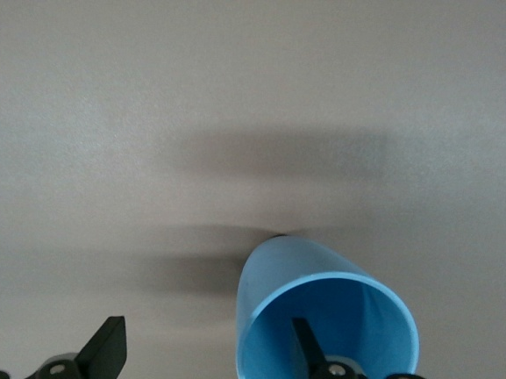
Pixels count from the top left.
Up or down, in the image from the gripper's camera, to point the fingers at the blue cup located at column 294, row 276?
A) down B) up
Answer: B
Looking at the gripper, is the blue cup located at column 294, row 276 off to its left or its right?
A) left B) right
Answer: B
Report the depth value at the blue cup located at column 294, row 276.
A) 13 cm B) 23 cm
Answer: A
